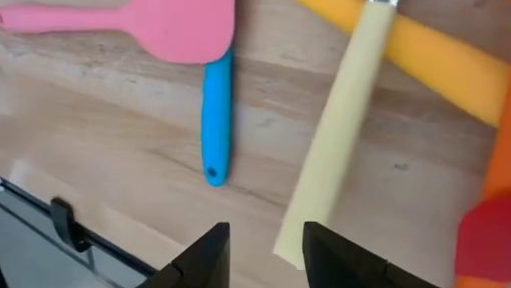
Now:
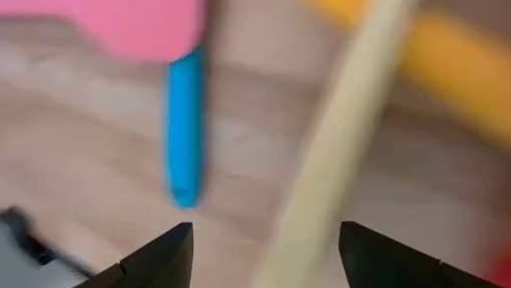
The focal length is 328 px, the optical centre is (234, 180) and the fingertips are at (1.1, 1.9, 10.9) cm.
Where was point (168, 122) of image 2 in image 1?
[203, 113]
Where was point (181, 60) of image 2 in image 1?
[214, 62]
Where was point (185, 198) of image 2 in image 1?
[216, 179]
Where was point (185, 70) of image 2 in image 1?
[218, 69]
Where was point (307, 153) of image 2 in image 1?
[313, 139]
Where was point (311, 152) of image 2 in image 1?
[316, 139]
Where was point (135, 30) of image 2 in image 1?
[177, 39]
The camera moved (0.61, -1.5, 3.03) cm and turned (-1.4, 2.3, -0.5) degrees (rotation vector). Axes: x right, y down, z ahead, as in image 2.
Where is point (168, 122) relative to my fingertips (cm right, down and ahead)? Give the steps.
Match in image 1: (203, 113)
Lens distortion: small
With the camera's turn undone = (203, 113) rotated by (1.4, -2.3, 0.5) degrees = (190, 104)
Parallax in x = 190 - 168 = 22 px
Pixels from centre = 190 - 234 = -44 px
Depth = (focal length * move right - pixels from centre * move ahead) / parallax = (328 * 0.61 - (-44) * 3.03) / 22 = (200.08 - (-133.32)) / 22 = 333.4 / 22 = 15.2 cm
Right of the camera = (x - centre x) * depth / focal length = (168 - 234) * 15.2 / 328 = -3.1 cm
Down from the camera = (y - centre y) * depth / focal length = (122 - 180) * 15.2 / 328 = -2.7 cm
From the fingertips = (right, down, depth) - fingertips = (-3.1, -2.7, 15.2) - (1.1, 1.9, 10.9) = (-4.2, -4.6, 4.3) cm
Between the fingers? no
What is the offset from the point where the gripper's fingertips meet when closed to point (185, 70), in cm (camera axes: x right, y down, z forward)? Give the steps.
Match in image 1: (218, 69)
Lens distortion: small
With the camera's turn undone = (218, 69) rotated by (1.4, -2.3, 0.5) degrees = (206, 59)
Parallax in x = 206 - 185 = 21 px
Pixels from centre = 206 - 234 = -28 px
Depth = (focal length * move right - pixels from centre * move ahead) / parallax = (328 * 0.61 - (-28) * 3.03) / 21 = (200.08 - (-84.84)) / 21 = 284.92 / 21 = 13.6 cm
Right of the camera = (x - centre x) * depth / focal length = (185 - 234) * 13.6 / 328 = -2.0 cm
Down from the camera = (y - centre y) * depth / focal length = (70 - 180) * 13.6 / 328 = -4.6 cm
From the fingertips = (right, down, depth) - fingertips = (-2.0, -4.6, 13.6) - (1.1, 1.9, 10.9) = (-3.1, -6.5, 2.7) cm
Between the fingers? no
